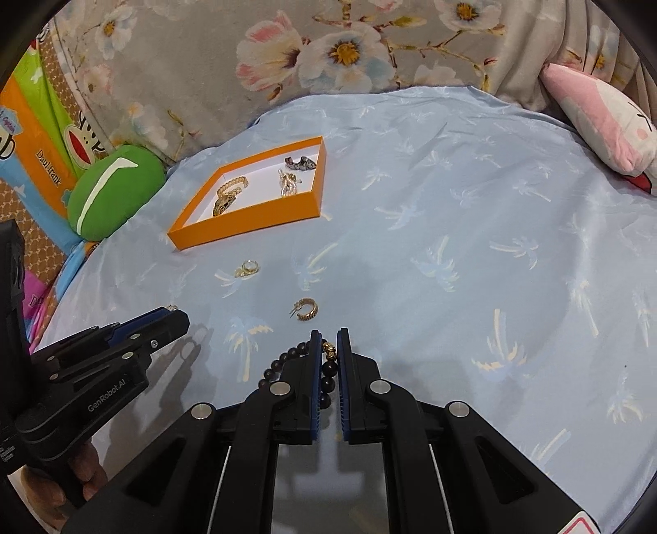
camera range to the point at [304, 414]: 6.7 centimetres
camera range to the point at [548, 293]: 13.5 centimetres
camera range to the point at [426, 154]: 30.7 centimetres
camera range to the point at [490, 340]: 13.4 centimetres
